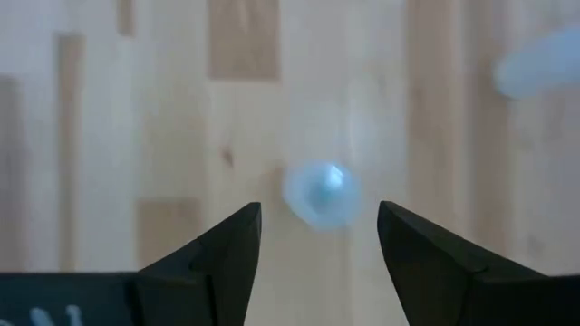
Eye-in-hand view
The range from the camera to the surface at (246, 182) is 18 cm.
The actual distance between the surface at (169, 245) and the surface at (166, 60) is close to 11 cm.
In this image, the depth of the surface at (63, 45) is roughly 17 cm.
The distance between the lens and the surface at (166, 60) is 18 cm.
